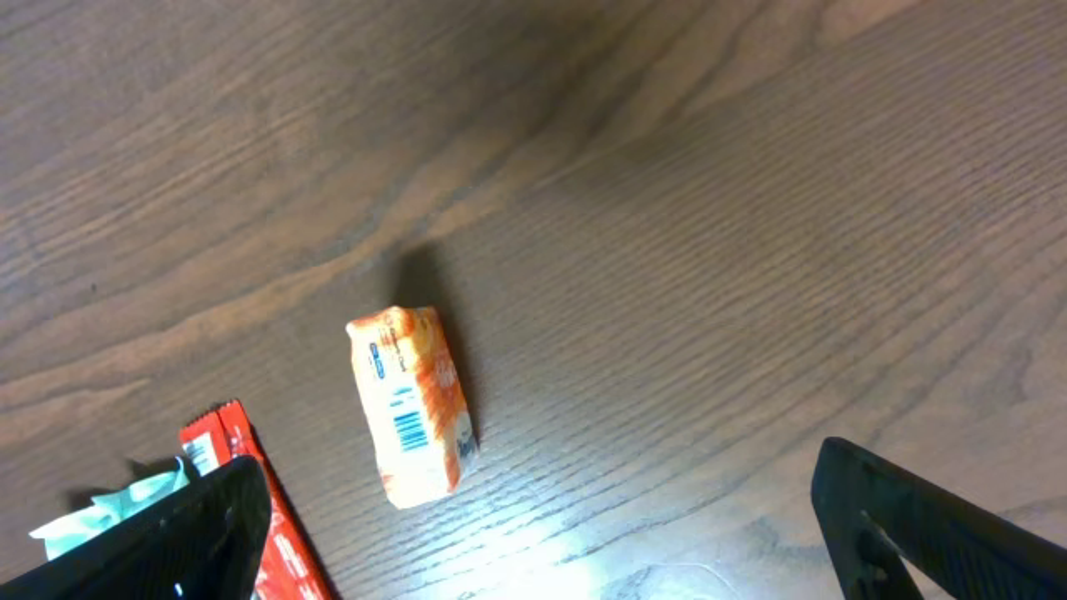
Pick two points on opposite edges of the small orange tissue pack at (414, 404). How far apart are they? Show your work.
Actual span ≈ 7.3 cm
Opposite edges: (390, 309), (438, 497)
Span in pixels = √((438 − 390)² + (497 − 309)²) = 194 px
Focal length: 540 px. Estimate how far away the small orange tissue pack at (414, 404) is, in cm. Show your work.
Depth = focal length × actual span ÷ span in pixels = 540 × 7.3 ÷ 194 = 20.3 cm
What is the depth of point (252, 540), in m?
0.090
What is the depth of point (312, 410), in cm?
26.1
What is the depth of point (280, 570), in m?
0.253
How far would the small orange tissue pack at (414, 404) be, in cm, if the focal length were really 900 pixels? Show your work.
Depth = focal length × actual span ÷ span in pixels = 900 × 7.3 ÷ 194 = 33.9 cm
